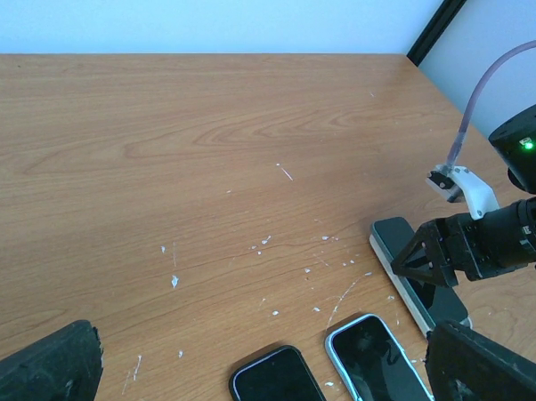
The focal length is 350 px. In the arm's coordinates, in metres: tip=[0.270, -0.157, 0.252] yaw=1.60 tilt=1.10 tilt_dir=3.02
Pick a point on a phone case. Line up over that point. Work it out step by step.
Phone case: pixel (329, 348)
Where the gripper would land: below the image
Gap right in the image ≈ 0.140 m
Gap up in the image ≈ 0.074 m
Image right, in the arm's axes = (cos(yaw), sin(yaw)) = (cos(1.60), sin(1.60)) = (-0.029, 1.000)
Image up, in the arm's axes = (-sin(yaw), cos(yaw)) = (-1.000, -0.029)
Move = gap right × image right + gap up × image up = 0.140 × (-0.029, 1.000) + 0.074 × (-1.000, -0.029) = (-0.078, 0.138) m
Goal = tip + move = (0.270, -0.157) + (-0.078, 0.138) = (0.192, -0.019) m
Distance to move = √((-0.078)² + 0.138²) = 0.159 m
Already lined up (within 0.02 m)? 0.159 ≥ 0.02, so no
